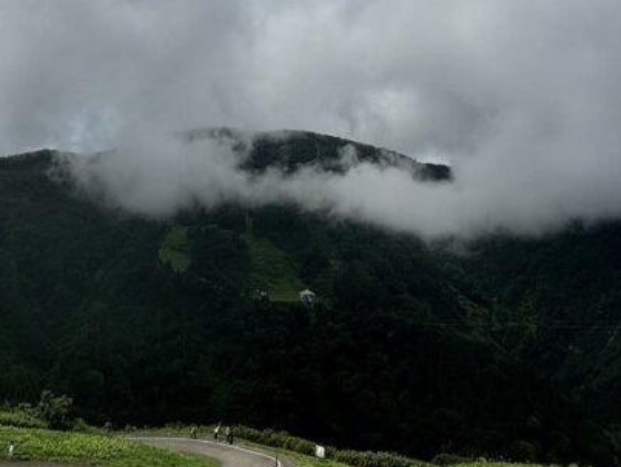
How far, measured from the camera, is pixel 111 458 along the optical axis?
123 feet

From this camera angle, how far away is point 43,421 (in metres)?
53.8

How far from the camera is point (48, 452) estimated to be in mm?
36635

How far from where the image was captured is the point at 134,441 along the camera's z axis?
47.3 m

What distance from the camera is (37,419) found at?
53215 mm

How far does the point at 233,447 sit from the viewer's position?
2030 inches

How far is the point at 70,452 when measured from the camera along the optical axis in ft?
122

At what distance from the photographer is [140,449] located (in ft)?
132

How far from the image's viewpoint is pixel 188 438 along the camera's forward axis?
2235 inches
